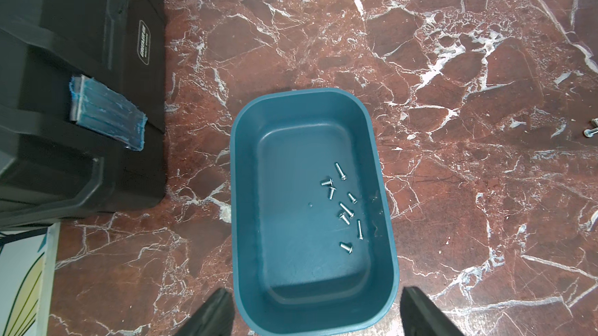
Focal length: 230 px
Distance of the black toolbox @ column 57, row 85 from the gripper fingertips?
26.3 cm
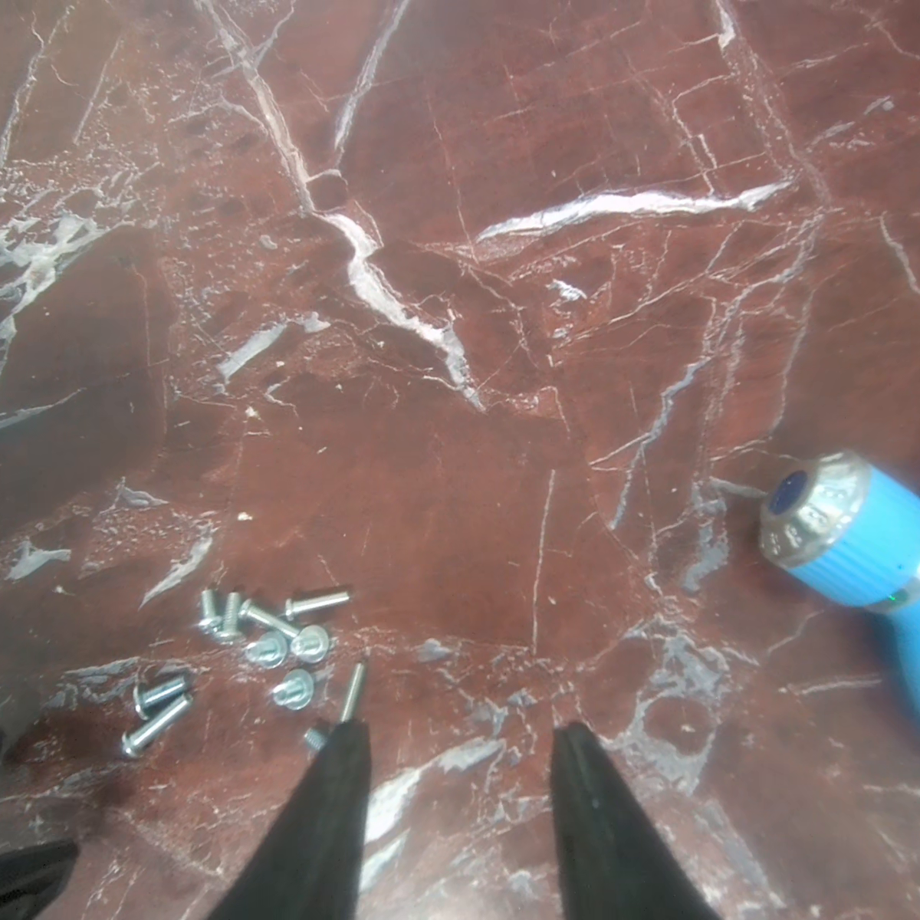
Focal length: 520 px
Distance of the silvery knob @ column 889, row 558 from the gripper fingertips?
13.0 cm
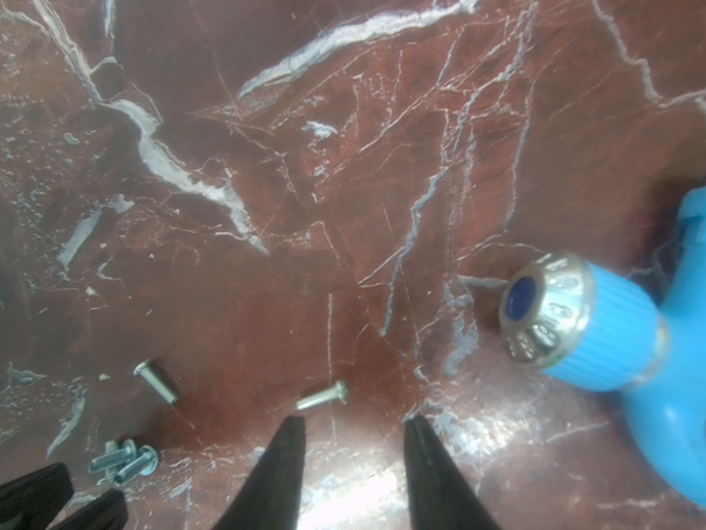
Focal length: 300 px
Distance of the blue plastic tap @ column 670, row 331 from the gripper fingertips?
10.1 cm
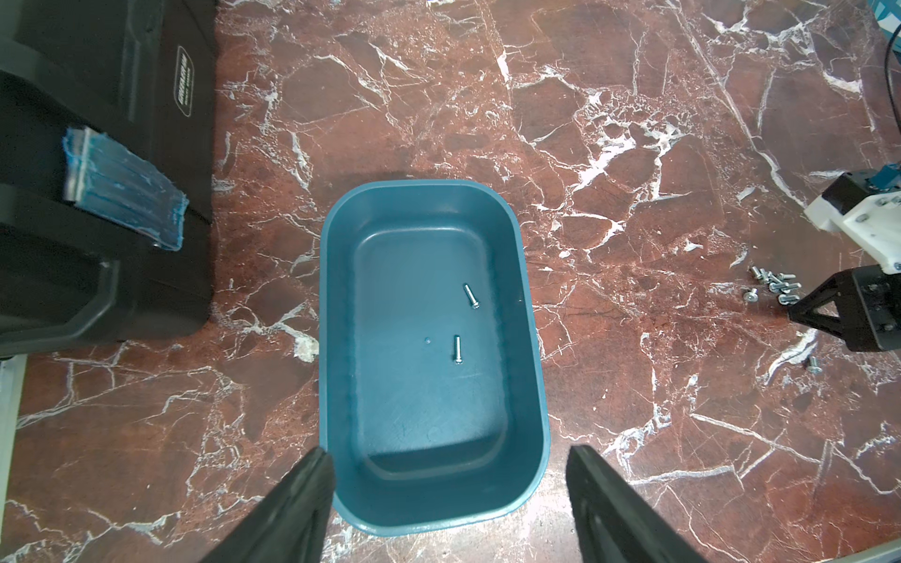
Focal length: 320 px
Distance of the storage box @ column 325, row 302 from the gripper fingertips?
17.2 cm
